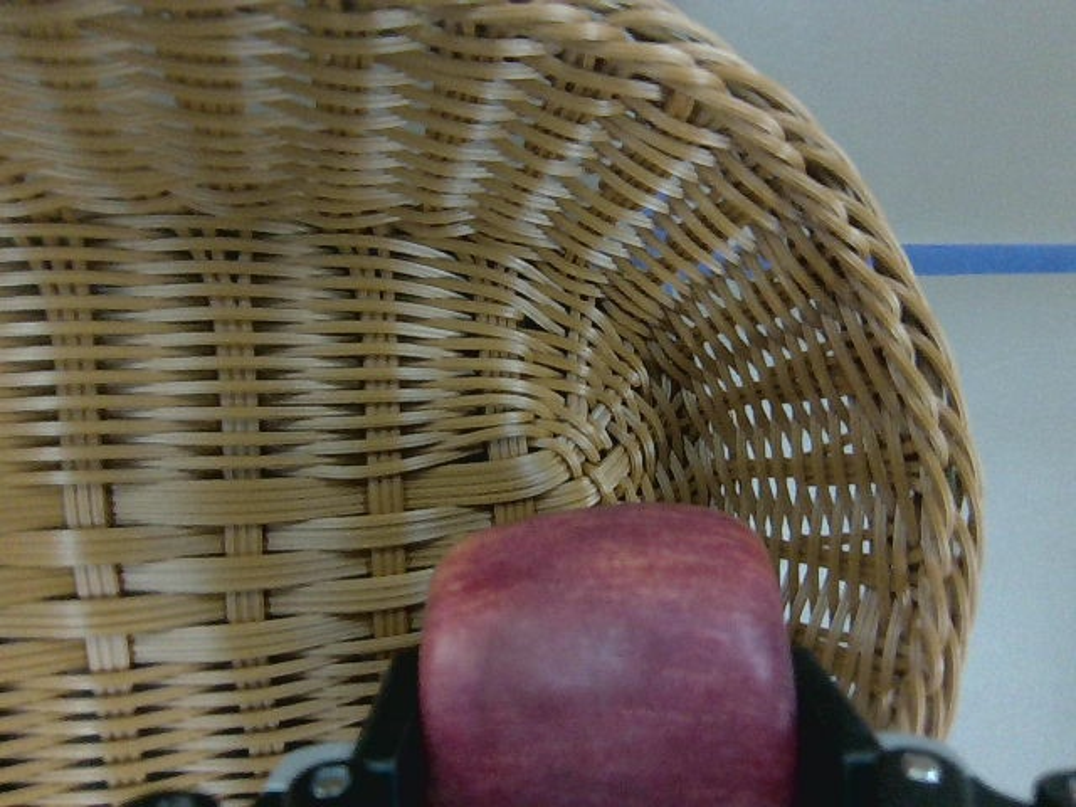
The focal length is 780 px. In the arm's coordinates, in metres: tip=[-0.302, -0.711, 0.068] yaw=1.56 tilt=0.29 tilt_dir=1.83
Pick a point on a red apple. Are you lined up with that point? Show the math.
Red apple: at (607, 656)
Spot straight below the gripper: (600, 690)
Error right in the picture ~ -0.009 m
Error up in the picture ~ 0.018 m
Picture right, in the arm's axes = (cos(yaw), sin(yaw)) = (cos(1.56), sin(1.56)) = (0.011, 1.000)
Picture up, in the arm's axes = (-sin(yaw), cos(yaw)) = (-1.000, 0.011)
Move = error right * picture right + error up * picture up = -0.009 * (0.011, 1.000) + 0.018 * (-1.000, 0.011) = (-0.018, -0.009) m
Goal = tip + move = (-0.302, -0.711) + (-0.018, -0.009) = (-0.320, -0.720) m
Distance to move = sqrt((-0.018)**2 + (-0.009)**2) = 0.02012 m
Lined up (within 0.02 m)? 0.02012 >= 0.02, so no
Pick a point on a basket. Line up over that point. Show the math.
Basket: at (375, 281)
Spot straight below the gripper: (600, 690)
Error right in the picture ~ -0.040 m
Error up in the picture ~ 0.090 m
Picture right, in the arm's axes = (cos(yaw), sin(yaw)) = (cos(1.56), sin(1.56)) = (0.011, 1.000)
Picture up, in the arm's axes = (-sin(yaw), cos(yaw)) = (-1.000, 0.011)
Move = error right * picture right + error up * picture up = -0.040 * (0.011, 1.000) + 0.090 * (-1.000, 0.011) = (-0.090, -0.039) m
Goal = tip + move = (-0.302, -0.711) + (-0.090, -0.039) = (-0.392, -0.750) m
Distance to move = sqrt((-0.090)**2 + (-0.039)**2) = 0.098 m
Lined up before the move (within 0.02 m)? 0.098 >= 0.02, so no
